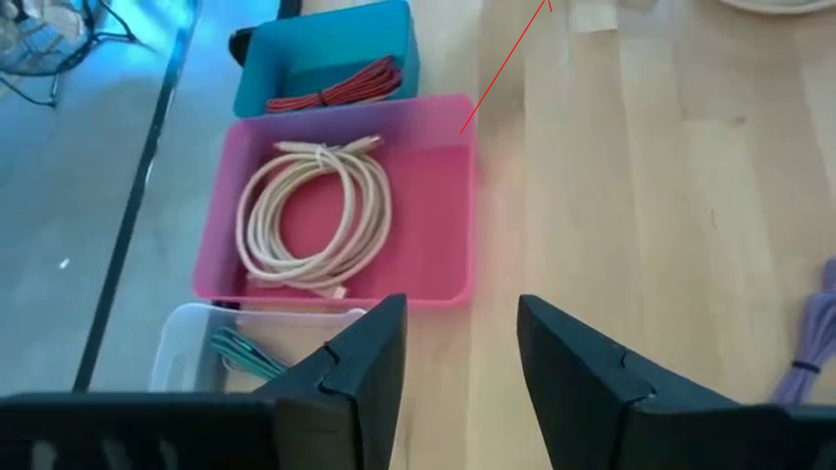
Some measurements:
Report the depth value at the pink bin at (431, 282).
About 391 millimeters.

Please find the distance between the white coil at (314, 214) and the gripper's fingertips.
About 361 millimeters.

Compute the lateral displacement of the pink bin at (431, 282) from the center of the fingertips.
Left by 2 millimeters.

